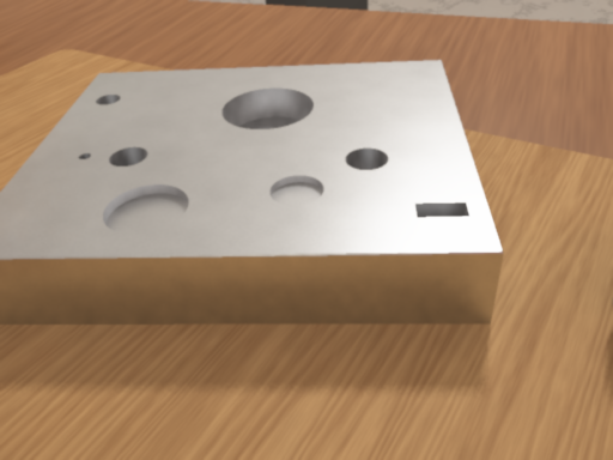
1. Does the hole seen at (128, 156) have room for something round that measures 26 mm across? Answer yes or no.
No.
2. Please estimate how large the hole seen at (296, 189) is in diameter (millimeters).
21
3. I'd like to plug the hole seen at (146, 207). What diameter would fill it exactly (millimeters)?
32
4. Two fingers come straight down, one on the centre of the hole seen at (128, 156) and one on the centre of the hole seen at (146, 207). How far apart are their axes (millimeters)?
42
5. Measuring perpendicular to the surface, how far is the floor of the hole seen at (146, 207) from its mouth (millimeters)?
4
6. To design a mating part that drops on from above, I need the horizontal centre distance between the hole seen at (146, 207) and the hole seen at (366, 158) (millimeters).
88
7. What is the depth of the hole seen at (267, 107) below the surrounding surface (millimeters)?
16
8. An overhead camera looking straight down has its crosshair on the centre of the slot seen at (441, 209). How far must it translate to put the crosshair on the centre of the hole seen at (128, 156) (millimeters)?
133
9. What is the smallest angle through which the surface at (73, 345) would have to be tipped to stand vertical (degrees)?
90
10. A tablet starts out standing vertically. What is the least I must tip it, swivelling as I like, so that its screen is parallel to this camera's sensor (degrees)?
38
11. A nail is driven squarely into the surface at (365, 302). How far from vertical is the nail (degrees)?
90
